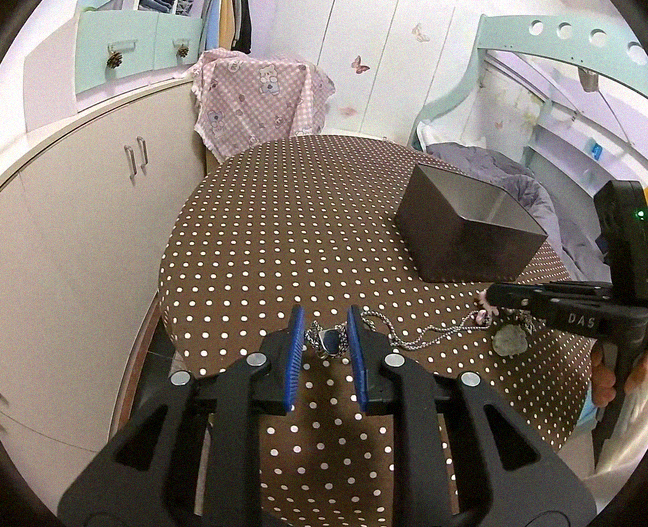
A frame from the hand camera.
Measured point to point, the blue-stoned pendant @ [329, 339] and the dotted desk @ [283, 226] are 120mm apart.
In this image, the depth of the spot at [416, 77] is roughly 1272mm.
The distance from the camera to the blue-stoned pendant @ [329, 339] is 129mm.
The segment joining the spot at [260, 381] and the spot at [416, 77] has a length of 1872mm.
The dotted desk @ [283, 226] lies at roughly 217mm from the camera.
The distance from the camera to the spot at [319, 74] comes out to 1040mm.
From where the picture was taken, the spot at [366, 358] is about 81mm away.
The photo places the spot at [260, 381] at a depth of 72mm.
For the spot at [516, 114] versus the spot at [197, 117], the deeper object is the spot at [516, 114].
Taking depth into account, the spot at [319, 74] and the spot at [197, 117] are 667mm apart.
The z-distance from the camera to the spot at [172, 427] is 46mm.
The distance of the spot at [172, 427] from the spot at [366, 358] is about 65mm.
